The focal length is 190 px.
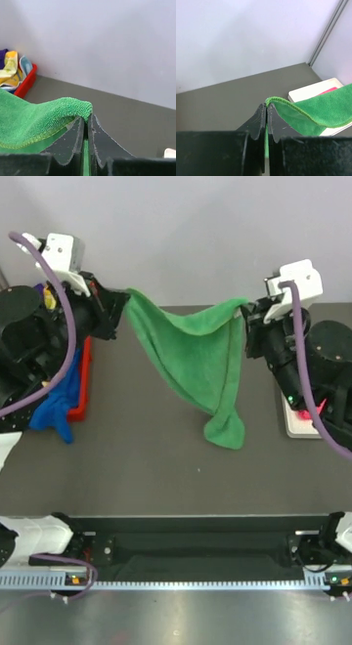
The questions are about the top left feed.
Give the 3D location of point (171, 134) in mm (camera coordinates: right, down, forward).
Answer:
(308, 172, 695)

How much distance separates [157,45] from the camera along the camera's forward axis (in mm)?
624

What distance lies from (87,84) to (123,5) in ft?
1.24

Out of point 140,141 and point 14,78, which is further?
point 14,78

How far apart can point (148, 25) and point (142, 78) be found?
212 millimetres

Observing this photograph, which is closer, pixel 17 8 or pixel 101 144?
pixel 101 144

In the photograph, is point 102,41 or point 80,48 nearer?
point 102,41

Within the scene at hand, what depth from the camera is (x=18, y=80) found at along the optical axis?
2.713ft

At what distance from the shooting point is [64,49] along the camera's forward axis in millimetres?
767

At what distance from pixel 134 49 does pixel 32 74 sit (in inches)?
17.37

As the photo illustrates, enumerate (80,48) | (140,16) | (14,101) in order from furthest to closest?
(80,48) → (140,16) → (14,101)

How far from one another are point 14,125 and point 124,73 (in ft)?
1.99

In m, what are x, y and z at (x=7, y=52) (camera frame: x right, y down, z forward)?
(-0.360, -0.159, 0.863)

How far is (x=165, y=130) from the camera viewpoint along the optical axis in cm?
71.0

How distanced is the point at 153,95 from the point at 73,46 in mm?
372

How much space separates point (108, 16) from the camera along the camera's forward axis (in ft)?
2.01

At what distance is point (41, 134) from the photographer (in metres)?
0.15

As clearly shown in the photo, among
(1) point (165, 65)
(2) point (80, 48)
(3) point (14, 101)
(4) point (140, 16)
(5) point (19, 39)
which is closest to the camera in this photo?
(3) point (14, 101)

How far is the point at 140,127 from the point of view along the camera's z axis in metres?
0.72

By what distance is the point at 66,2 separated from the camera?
0.63 m

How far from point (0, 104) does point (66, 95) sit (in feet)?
2.05

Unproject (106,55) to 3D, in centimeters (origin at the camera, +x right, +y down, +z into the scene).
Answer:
(6.9, -11.9, 71.8)

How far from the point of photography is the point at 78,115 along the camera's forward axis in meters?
0.13
